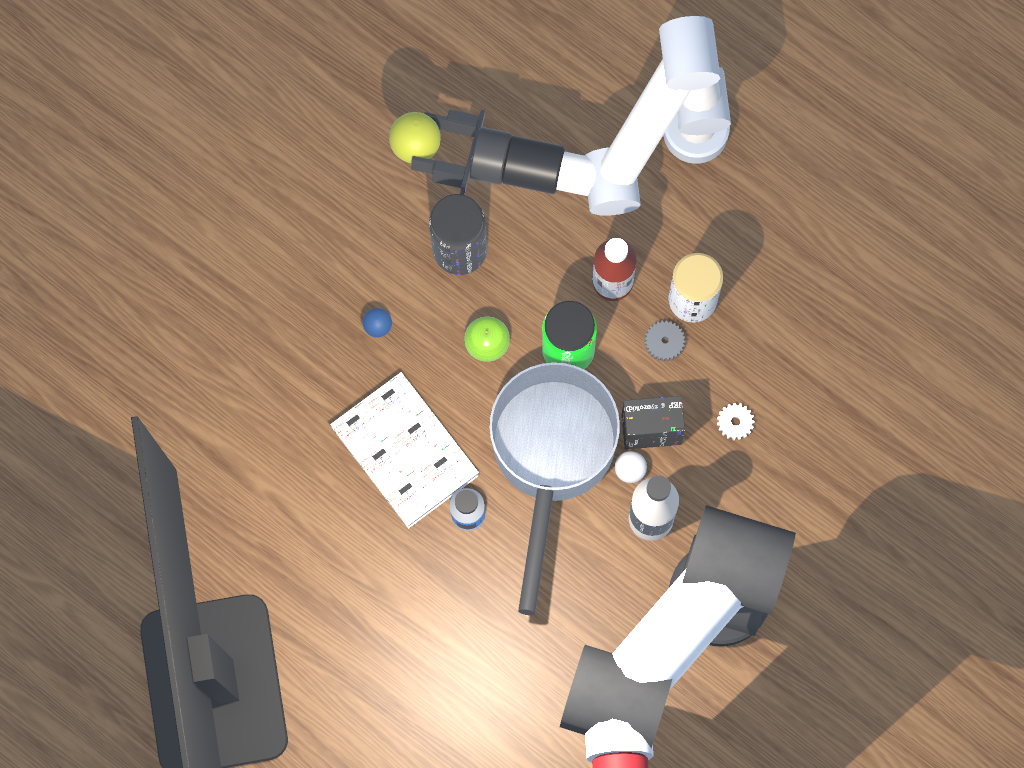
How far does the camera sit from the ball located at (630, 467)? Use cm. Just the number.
342
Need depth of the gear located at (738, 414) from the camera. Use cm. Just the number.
347
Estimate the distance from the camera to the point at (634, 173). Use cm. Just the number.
340
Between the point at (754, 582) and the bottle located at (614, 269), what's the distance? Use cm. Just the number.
55
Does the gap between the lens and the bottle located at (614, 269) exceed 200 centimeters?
yep
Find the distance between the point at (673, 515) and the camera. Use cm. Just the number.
331
